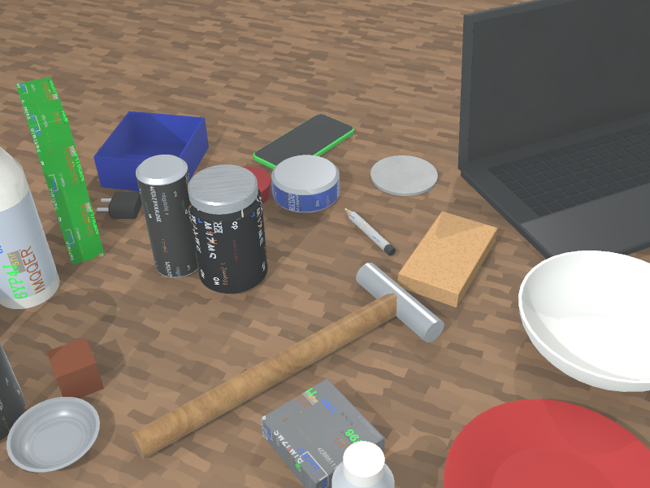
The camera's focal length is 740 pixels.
Give me the range from the camera to the can at (167, 214). A rough figure will do. Answer: 77 centimeters
Give me the range from the camera to the block at (75, 369). A rough figure will do. Answer: 68 centimeters
Give me the range from the camera to pixel (608, 144). A rough figure will do. Answer: 100 centimeters
